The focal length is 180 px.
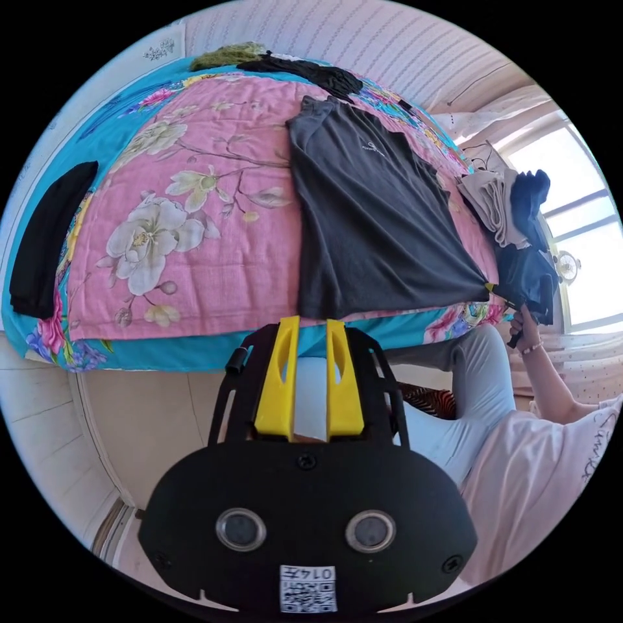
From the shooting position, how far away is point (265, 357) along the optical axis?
8.8 centimetres

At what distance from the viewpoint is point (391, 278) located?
25.2 cm

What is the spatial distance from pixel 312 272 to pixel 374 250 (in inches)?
4.07

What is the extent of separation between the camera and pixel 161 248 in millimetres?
144

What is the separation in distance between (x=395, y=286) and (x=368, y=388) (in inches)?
8.63

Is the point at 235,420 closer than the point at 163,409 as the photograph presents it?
Yes

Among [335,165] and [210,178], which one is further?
[335,165]

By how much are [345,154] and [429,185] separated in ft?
0.93

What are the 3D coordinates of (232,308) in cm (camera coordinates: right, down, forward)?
(-8.7, -0.9, 18.2)

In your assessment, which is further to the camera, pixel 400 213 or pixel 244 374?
pixel 400 213

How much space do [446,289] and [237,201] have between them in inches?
14.91

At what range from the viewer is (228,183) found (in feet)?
0.58

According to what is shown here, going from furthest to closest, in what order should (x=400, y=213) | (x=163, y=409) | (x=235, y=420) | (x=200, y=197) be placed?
(x=163, y=409) → (x=400, y=213) → (x=200, y=197) → (x=235, y=420)

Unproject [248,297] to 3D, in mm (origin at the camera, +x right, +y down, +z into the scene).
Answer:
(-70, -21, 187)

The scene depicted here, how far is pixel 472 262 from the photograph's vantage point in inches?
13.80

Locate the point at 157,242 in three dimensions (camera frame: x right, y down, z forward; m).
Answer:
(-0.168, -0.080, 0.142)

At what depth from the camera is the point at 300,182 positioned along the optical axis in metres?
0.21

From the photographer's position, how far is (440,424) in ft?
0.85

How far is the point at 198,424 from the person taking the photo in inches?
22.40

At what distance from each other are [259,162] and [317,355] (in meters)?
0.29

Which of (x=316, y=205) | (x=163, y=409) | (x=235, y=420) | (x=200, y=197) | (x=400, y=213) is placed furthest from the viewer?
(x=163, y=409)

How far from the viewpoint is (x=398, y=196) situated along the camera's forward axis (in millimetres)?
277

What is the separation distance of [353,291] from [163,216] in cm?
24.9
